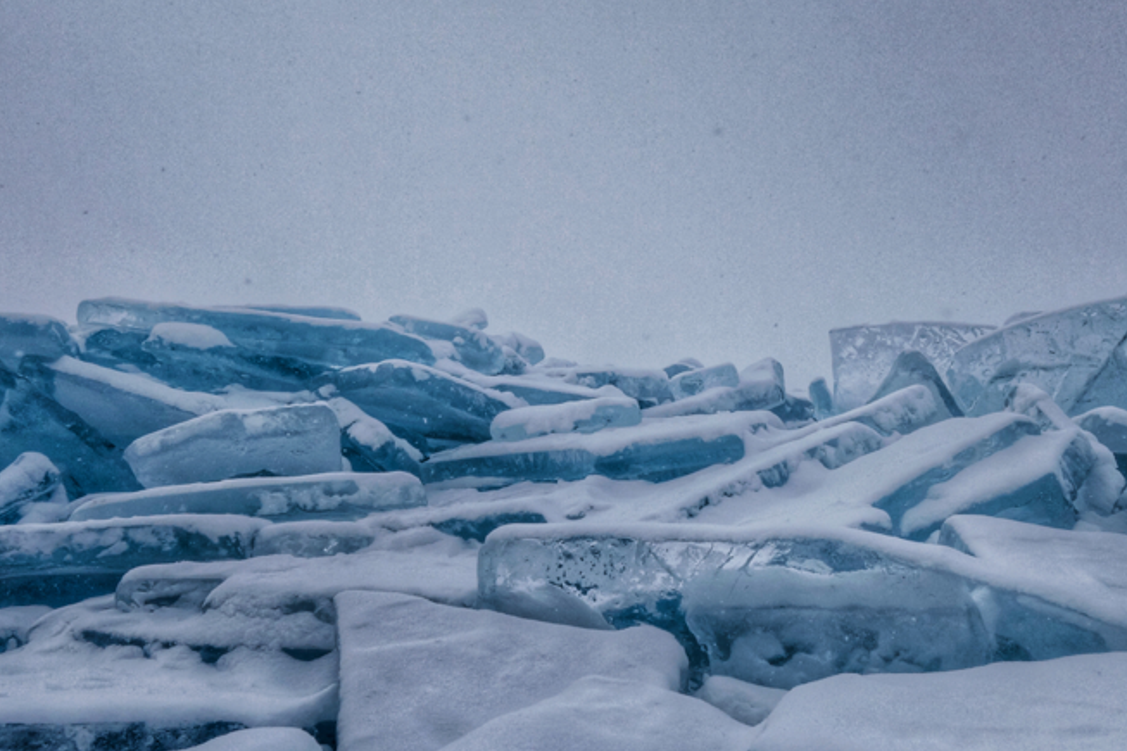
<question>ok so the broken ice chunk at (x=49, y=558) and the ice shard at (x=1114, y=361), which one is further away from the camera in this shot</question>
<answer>The ice shard</answer>
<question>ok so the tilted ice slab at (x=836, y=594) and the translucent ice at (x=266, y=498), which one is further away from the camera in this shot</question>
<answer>The translucent ice</answer>
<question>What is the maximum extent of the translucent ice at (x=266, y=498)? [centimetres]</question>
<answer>99.4 centimetres</answer>
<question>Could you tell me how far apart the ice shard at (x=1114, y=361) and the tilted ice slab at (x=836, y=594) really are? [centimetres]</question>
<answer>258.5 centimetres</answer>
